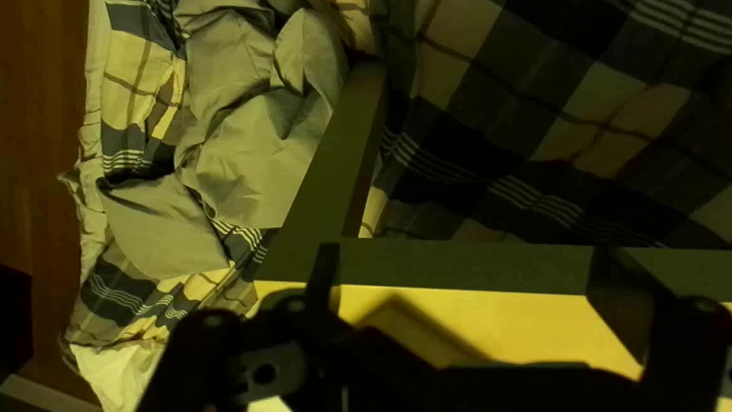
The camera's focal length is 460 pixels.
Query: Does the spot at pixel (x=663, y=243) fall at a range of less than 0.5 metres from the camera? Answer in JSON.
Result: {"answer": false}
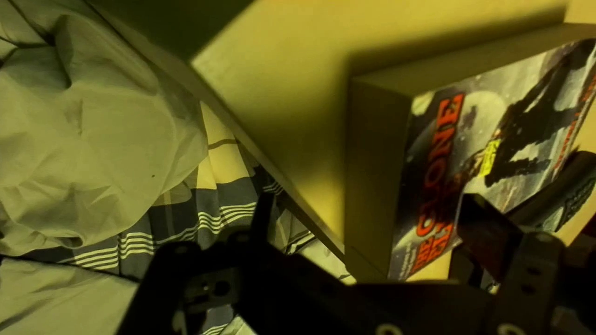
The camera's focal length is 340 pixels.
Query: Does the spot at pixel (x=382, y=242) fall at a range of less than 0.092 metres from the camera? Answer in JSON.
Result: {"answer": false}
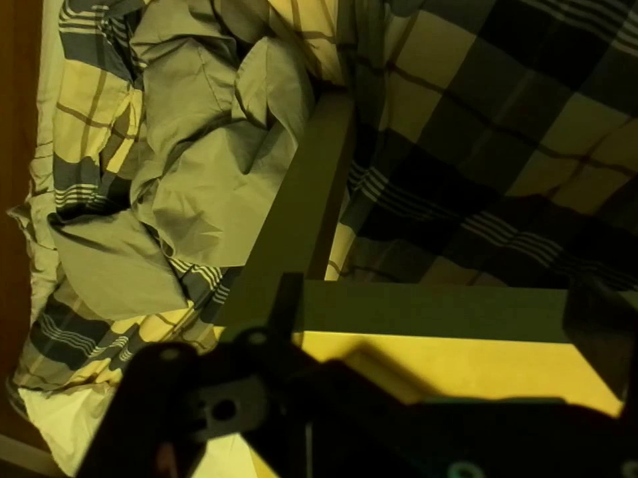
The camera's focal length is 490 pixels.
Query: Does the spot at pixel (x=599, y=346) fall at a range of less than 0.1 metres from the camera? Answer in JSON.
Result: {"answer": false}
